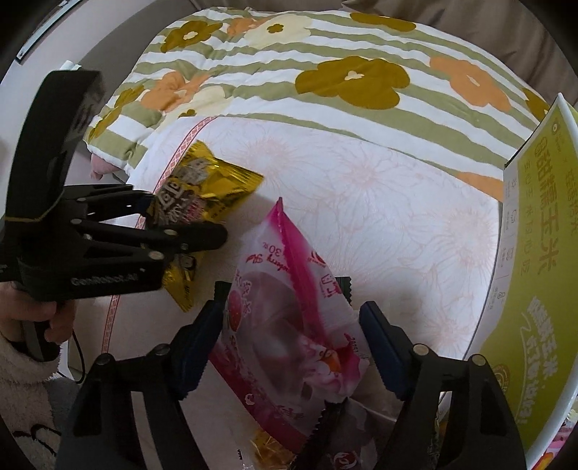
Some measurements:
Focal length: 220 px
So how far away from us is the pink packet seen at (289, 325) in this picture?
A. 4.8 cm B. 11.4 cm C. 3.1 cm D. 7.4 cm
D. 7.4 cm
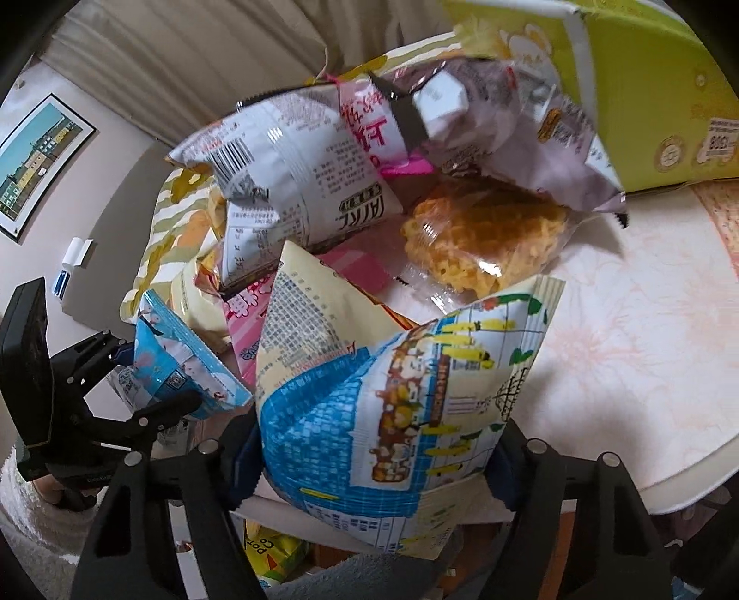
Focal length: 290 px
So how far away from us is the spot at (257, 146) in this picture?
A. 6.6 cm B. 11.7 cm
B. 11.7 cm
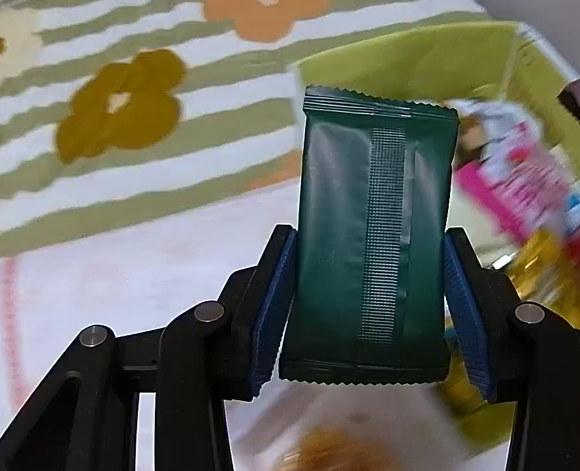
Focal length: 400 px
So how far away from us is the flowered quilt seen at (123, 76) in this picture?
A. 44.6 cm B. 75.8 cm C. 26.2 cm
B. 75.8 cm
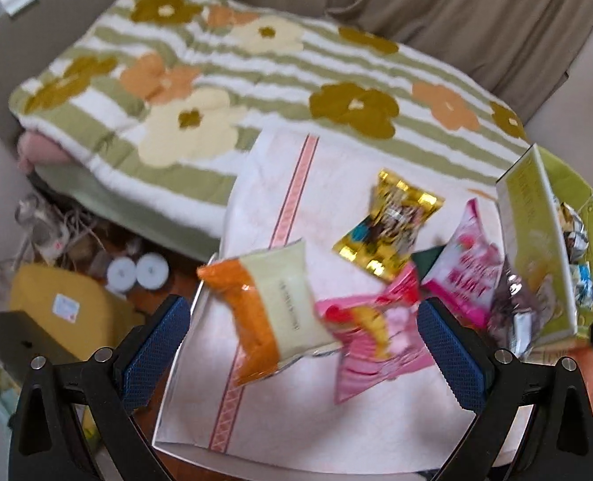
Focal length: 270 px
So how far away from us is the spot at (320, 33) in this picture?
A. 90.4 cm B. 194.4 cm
A. 90.4 cm
